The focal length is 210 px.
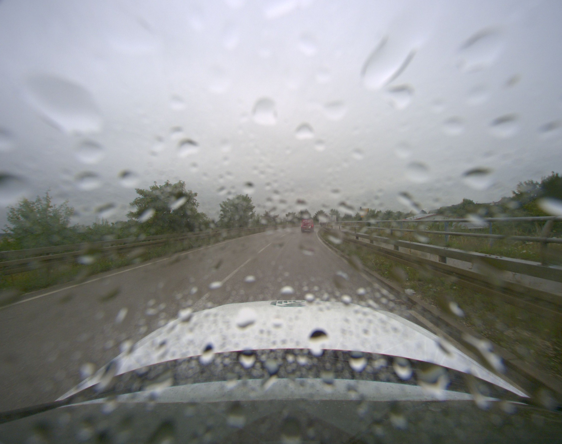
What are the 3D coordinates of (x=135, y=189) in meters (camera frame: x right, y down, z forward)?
(-11.39, -2.36, 15.99)

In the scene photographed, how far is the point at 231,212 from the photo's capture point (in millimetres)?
30923

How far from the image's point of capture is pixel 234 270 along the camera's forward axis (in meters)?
6.63

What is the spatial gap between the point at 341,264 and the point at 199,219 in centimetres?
1397

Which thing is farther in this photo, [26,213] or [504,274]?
[26,213]

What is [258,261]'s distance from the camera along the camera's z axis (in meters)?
8.19

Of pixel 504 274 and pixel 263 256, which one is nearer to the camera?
pixel 504 274

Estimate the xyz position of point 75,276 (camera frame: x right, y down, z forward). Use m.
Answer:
(-5.79, 1.52, 5.81)

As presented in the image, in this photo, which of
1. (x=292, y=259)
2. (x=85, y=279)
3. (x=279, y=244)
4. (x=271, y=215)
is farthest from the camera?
(x=271, y=215)

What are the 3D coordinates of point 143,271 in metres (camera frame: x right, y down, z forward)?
(-4.52, 1.61, 6.73)

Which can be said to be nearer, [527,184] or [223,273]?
[223,273]

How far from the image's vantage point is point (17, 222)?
958 cm

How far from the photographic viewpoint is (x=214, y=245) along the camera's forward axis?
45.9 feet

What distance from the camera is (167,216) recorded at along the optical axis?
56.2 ft

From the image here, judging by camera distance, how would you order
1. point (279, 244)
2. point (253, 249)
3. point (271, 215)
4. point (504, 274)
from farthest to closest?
point (271, 215), point (279, 244), point (253, 249), point (504, 274)

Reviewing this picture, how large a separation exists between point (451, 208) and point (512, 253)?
3639 inches

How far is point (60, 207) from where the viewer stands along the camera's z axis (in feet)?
35.3

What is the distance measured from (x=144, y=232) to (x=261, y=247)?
997 centimetres

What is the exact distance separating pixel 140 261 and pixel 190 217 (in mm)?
10153

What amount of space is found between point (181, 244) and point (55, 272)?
574cm

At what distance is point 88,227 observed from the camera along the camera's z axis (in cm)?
1152

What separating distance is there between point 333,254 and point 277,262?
3.13 metres

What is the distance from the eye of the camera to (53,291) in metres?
5.06
